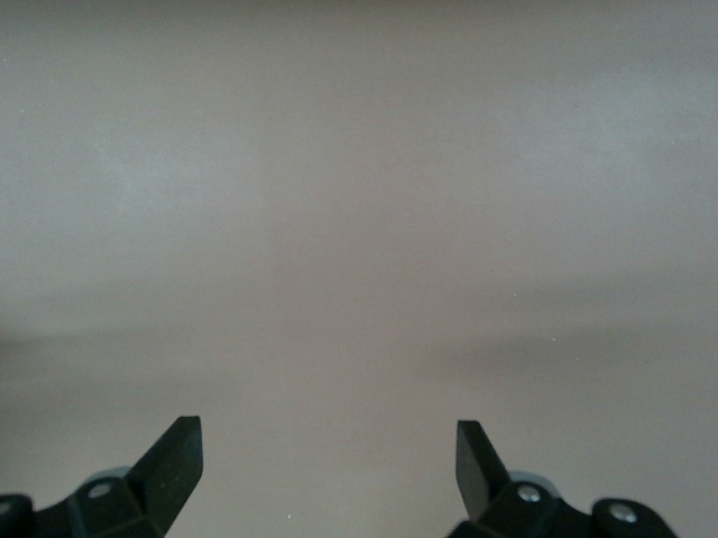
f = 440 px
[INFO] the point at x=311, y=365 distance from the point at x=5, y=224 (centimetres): 42.3
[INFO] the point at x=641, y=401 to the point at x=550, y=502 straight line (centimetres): 58.1
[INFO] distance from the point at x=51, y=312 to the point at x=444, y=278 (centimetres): 50.7
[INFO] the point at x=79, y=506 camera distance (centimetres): 10.1
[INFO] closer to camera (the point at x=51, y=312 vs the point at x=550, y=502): point at x=550, y=502
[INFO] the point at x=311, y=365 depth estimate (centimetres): 56.3
